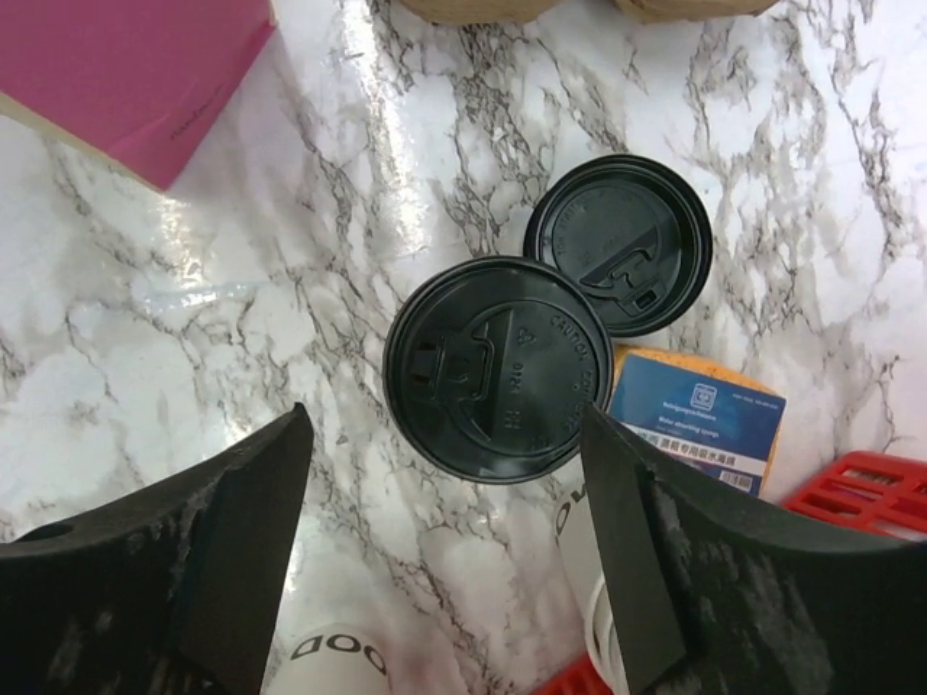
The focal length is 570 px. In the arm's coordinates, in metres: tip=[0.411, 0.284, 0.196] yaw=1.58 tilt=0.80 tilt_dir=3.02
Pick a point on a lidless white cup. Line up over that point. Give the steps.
Lidless white cup: at (336, 662)
Going straight down, the gripper lands at: (429, 390)
Gap right in the image ≈ -0.047 m
Gap up in the image ≈ -0.156 m
Image right, in the arm's axes = (cos(yaw), sin(yaw)) = (cos(1.58), sin(1.58)) = (-0.009, 1.000)
Image up, in the arm's axes = (-sin(yaw), cos(yaw)) = (-1.000, -0.009)
Move = gap right × image right + gap up × image up = -0.047 × (-0.009, 1.000) + (-0.156) × (-1.000, -0.009) = (0.156, -0.046) m
New position = tip + move = (0.411, 0.284) + (0.156, -0.046) = (0.567, 0.238) m
Length of the move = √(0.156² + (-0.046)²) = 0.163 m
Lined up before moving (within 0.02 m)? 0.163 ≥ 0.02, so no
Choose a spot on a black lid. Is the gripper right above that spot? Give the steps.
Black lid: at (497, 354)
Going straight down, the gripper lands at: (429, 390)
Gap right in the image ≈ 0.026 m
Gap up in the image ≈ 0.013 m
Image right, in the arm's axes = (cos(yaw), sin(yaw)) = (cos(1.58), sin(1.58)) = (-0.009, 1.000)
Image up, in the arm's axes = (-sin(yaw), cos(yaw)) = (-1.000, -0.009)
Move = gap right × image right + gap up × image up = 0.026 × (-0.009, 1.000) + 0.013 × (-1.000, -0.009) = (-0.013, 0.026) m
New position = tip + move = (0.411, 0.284) + (-0.013, 0.026) = (0.398, 0.310) m
Length of the move = √((-0.013)² + 0.026²) = 0.029 m
Lined up (within 0.02 m)? 0.029 ≥ 0.02, so no
